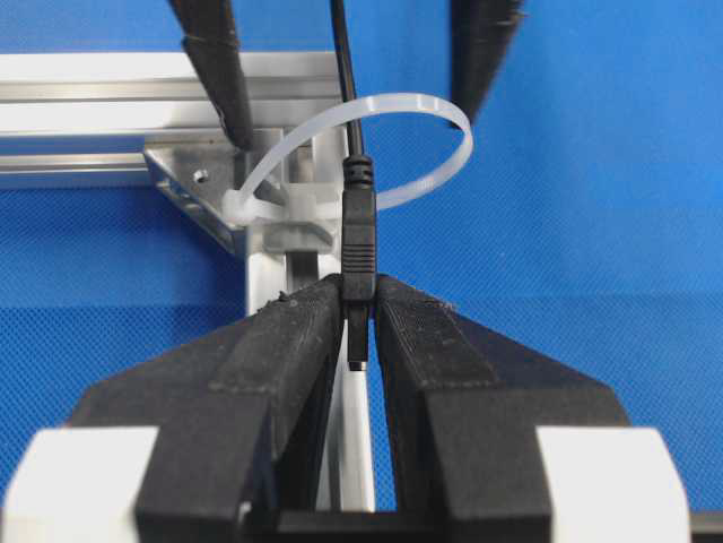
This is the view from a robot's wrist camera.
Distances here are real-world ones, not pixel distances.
pixel (632,112) to pixel (707,233) straight line:
5.1 cm.
further back: pixel (244,256) or pixel (584,66):
Pixel (584,66).
sensor-to-pixel (707,233) distance:
23.1 cm.
true distance pixel (517,423) to pixel (25,89):
19.4 cm.
camera-to-pixel (517,423) distance:
7.1 cm.
pixel (582,172) z-depth:
23.9 cm.
depth of pixel (632,112):
25.2 cm.
pixel (25,89) depth estimate:
21.3 cm.
